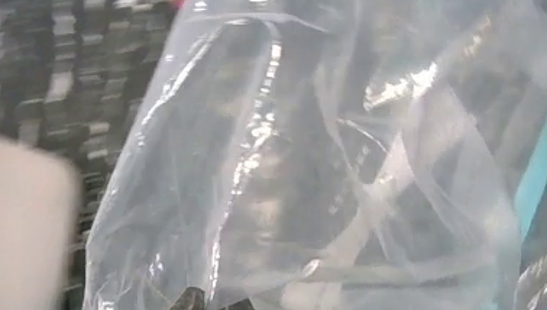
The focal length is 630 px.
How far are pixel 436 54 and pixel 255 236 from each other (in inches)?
6.55

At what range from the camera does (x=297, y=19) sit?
45.3cm

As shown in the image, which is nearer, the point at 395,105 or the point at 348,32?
the point at 395,105

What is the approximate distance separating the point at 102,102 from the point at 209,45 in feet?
0.37

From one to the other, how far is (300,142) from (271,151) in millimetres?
22

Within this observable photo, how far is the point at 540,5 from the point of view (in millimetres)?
375

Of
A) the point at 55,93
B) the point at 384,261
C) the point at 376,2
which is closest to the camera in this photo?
the point at 384,261

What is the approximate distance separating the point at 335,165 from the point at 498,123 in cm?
10.3

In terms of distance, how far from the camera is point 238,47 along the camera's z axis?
472 millimetres

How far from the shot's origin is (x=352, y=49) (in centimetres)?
42.9

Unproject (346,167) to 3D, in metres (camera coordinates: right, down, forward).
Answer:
(0.047, 0.009, 0.412)

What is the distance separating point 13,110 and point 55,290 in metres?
0.19

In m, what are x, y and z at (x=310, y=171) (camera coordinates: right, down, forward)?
(0.024, 0.012, 0.425)

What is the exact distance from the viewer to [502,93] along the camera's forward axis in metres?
0.37

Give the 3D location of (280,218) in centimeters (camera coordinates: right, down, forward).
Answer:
(0.4, 4.4, 42.8)

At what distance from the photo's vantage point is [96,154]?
0.52 m

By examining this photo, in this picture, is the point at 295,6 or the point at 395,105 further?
the point at 295,6

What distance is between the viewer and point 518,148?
1.185ft

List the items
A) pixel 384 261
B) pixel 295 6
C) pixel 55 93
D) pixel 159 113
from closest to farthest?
pixel 384 261, pixel 295 6, pixel 159 113, pixel 55 93

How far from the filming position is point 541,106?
36.1 cm

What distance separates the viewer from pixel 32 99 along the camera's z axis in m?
0.58

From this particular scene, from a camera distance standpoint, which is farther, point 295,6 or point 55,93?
point 55,93

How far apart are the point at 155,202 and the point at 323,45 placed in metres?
0.17
